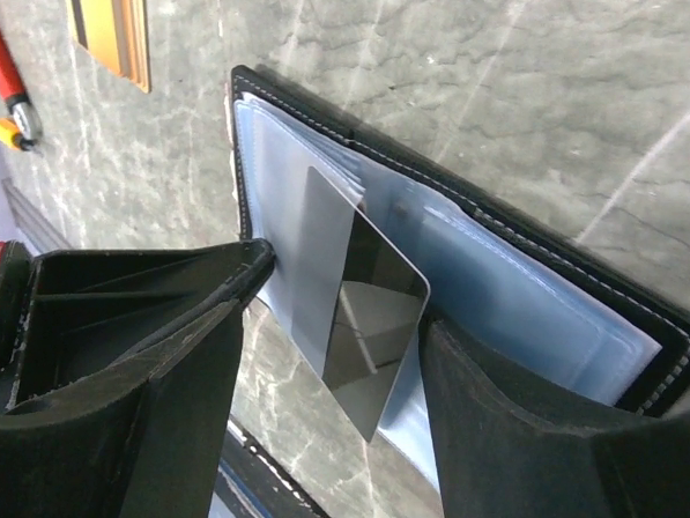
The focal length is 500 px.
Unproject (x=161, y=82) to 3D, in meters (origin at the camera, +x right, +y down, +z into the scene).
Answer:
(-0.085, -0.081, 0.230)

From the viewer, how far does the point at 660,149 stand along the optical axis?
9.4 centimetres

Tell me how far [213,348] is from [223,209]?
0.404ft

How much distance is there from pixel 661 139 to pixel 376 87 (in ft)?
0.239

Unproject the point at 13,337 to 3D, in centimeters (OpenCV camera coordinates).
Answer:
(-9.4, 2.2, 14.2)

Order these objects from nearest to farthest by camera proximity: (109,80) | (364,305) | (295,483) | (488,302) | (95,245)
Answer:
(488,302) < (364,305) < (109,80) < (295,483) < (95,245)

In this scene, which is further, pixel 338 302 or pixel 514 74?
pixel 338 302

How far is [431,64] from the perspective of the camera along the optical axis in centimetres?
12.3

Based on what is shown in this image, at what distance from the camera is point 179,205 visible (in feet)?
0.873

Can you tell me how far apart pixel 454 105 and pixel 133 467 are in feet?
0.336

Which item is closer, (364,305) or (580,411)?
(580,411)

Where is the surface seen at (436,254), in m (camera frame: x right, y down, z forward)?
(0.026, -0.001, 0.140)

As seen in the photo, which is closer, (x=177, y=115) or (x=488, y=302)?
(x=488, y=302)

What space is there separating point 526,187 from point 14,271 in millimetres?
154

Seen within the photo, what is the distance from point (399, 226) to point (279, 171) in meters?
0.049

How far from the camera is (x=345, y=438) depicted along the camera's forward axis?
229 millimetres

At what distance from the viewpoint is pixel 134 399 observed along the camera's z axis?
0.079 m

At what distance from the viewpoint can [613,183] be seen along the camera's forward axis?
0.336 feet

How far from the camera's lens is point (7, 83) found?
399 millimetres

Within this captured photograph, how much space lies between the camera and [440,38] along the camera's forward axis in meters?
0.119

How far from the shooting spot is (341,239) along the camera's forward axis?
0.154 m

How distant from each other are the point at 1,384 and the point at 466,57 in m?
0.142

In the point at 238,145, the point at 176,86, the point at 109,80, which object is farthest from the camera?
the point at 109,80
